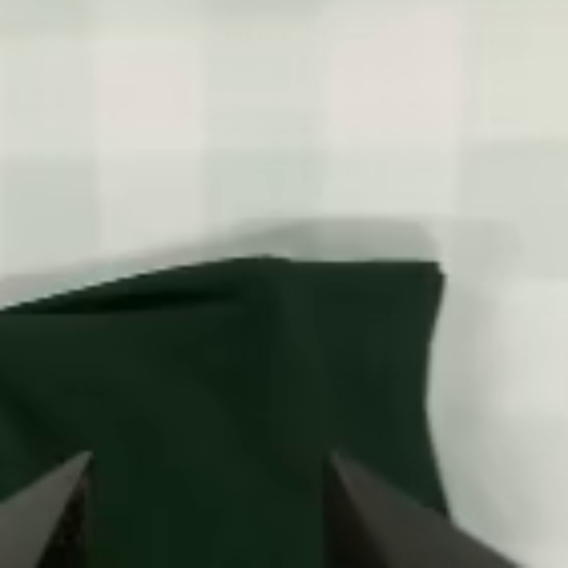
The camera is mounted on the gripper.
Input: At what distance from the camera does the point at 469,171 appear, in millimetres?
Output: 276 millimetres.
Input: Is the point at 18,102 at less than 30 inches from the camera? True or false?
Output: True.
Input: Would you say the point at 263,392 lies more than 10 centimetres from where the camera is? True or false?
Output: True.
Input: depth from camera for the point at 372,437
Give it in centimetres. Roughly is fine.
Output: 28 centimetres.
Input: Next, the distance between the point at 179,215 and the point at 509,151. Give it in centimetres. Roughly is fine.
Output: 11 centimetres.
